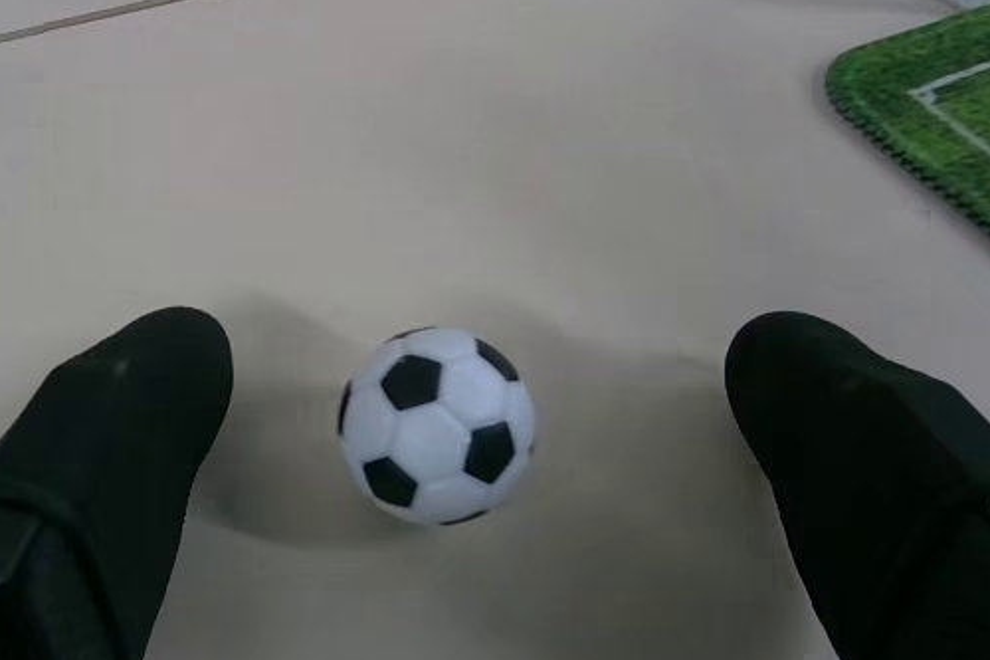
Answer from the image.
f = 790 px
### Judging by the image, how wide do you think the soccer ball seen at (434, 425) is?
2.2 cm

### From the camera, how far is the soccer ball seen at (434, 425)?
8.3 cm

